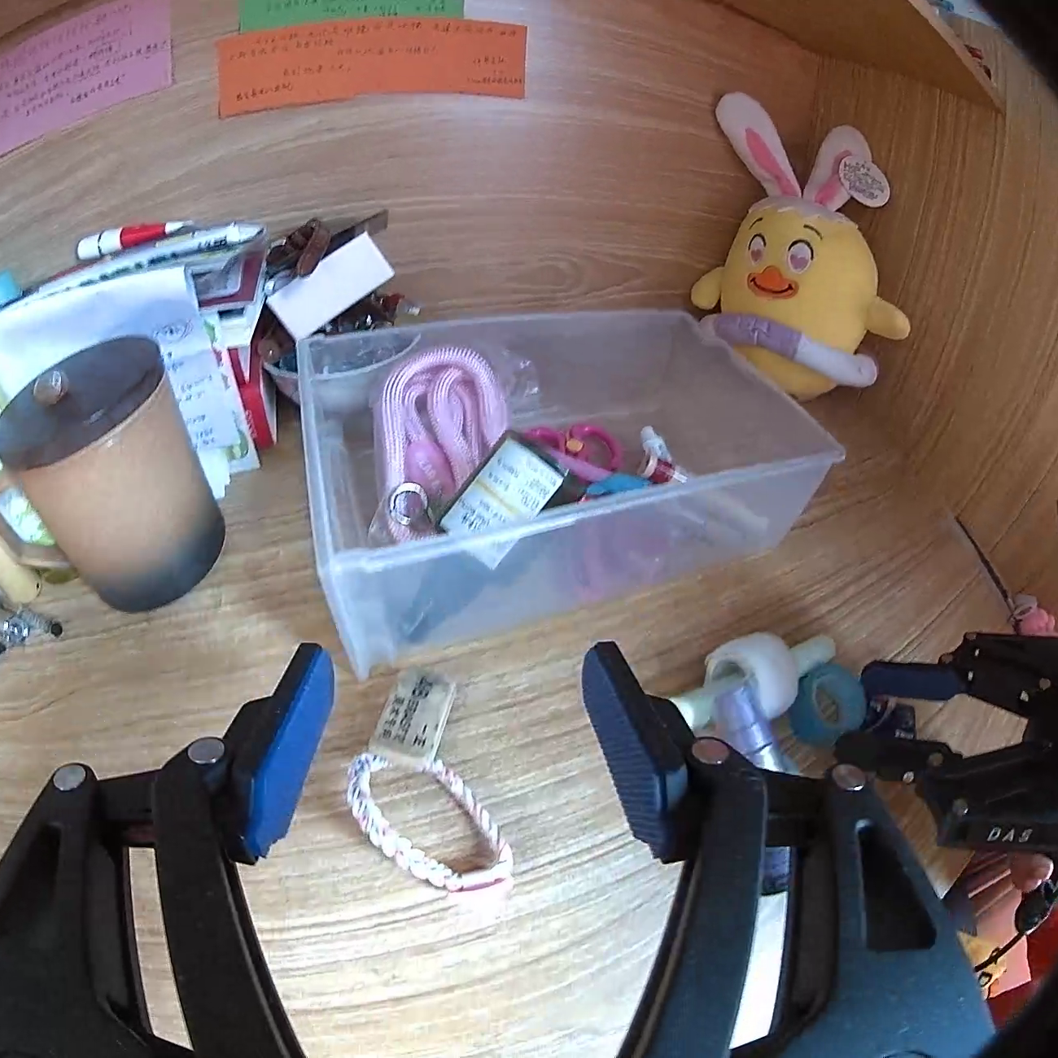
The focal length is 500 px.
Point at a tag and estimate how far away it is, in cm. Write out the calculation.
Location: (416, 721)
Edge pixels: (385, 705), (443, 729)
Size in pixels = sqrt((443 - 385)^2 + (729 - 705)^2) = 63 px
True size: about 2.4 cm
Depth = focal length * true size / size in pixels = 500 * 2.4 / 63 = 19.0 cm
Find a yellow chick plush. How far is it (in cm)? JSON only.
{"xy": [802, 302], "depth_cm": 29.2}
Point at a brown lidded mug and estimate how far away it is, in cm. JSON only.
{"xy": [111, 481], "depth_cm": 16.3}
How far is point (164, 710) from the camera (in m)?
0.186
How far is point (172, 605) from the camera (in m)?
0.225
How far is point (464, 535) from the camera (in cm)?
15.9
